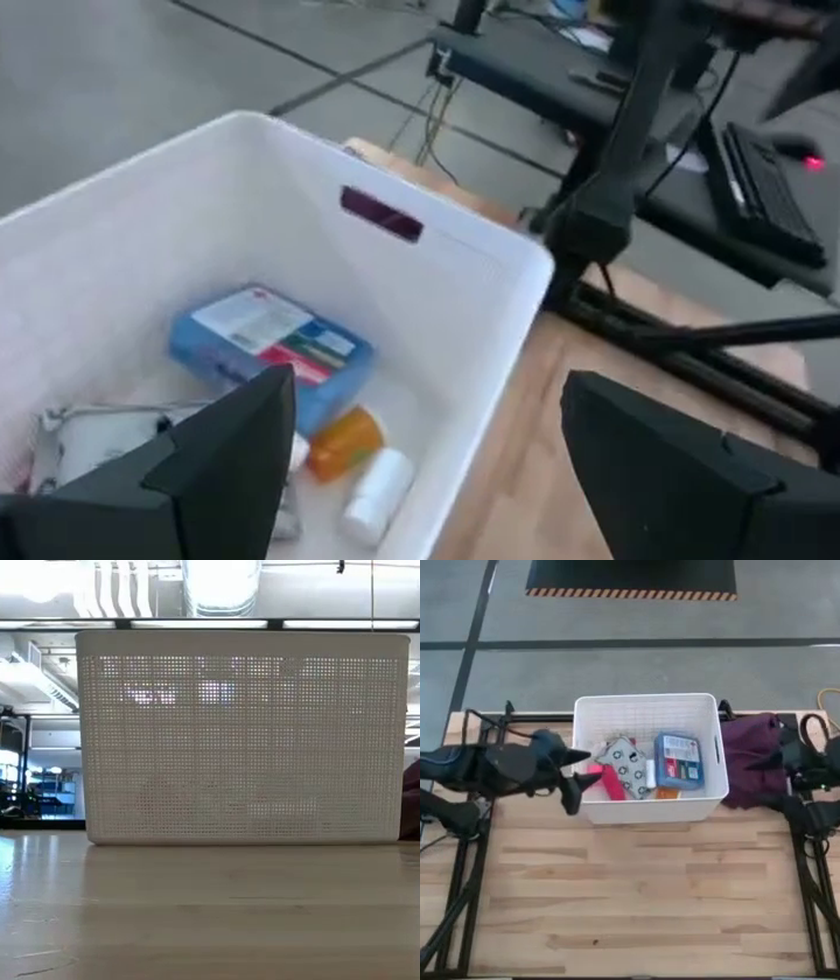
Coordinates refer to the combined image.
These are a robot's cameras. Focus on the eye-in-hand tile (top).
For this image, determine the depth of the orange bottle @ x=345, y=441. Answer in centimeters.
About 44.5 cm.
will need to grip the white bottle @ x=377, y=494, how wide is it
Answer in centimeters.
About 3.5 cm.
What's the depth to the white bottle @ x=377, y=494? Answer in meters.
About 0.408 m.
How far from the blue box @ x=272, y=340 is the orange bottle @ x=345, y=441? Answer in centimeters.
About 10.7 cm.
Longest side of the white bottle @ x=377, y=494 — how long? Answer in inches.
About 3.0 in.
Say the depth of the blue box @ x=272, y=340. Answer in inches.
About 18.2 in.
